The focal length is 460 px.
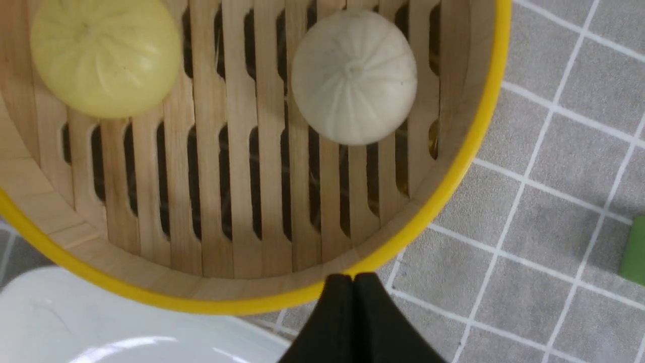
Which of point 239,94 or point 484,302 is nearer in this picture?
point 239,94

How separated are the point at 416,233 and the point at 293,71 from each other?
0.288ft

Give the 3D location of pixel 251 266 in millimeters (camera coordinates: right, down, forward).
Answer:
(-38, 36, 216)

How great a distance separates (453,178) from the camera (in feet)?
0.593

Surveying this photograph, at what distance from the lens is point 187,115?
0.692 feet

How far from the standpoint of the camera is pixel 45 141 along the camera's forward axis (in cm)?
20.6

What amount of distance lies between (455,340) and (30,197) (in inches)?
8.61

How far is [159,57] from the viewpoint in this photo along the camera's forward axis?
18.2cm

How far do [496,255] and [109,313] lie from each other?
20.3cm

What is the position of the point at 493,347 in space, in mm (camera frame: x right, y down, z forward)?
(89, 87, 254)

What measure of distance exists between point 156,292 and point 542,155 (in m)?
0.203

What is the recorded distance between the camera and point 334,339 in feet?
0.272

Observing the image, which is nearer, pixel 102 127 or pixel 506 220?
pixel 102 127

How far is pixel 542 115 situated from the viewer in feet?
0.804

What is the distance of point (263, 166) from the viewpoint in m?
0.214

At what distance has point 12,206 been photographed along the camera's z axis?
181 millimetres

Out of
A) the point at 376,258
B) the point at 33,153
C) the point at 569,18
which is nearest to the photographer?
the point at 376,258

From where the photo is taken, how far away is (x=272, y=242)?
0.714 feet

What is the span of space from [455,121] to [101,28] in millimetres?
146

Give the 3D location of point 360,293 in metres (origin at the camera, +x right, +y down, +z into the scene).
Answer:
(0.006, 0.023, 0.101)

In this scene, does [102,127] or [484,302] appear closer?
[102,127]

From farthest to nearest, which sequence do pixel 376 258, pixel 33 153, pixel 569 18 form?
pixel 569 18
pixel 33 153
pixel 376 258

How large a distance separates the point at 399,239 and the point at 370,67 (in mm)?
70
